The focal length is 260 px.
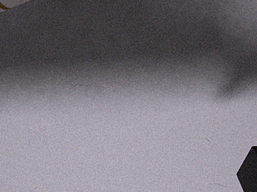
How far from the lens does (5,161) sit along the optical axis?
0.449ft

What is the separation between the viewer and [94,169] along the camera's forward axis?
152mm

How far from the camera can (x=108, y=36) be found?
0.334 ft

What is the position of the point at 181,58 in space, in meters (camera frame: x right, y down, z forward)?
(0.022, -0.016, 0.112)

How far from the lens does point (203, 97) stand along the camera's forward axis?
128mm

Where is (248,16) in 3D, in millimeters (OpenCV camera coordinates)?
(46, -30, 105)

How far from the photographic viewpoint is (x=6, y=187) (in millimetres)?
151

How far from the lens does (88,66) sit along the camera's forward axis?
4.26 inches

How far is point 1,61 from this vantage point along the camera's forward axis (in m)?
0.101

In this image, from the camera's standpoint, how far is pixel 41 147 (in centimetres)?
13.4

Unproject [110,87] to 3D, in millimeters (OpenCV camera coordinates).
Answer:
(-8, -4, 116)

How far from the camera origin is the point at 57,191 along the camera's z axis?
16.1cm

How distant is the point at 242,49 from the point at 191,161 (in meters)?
0.075
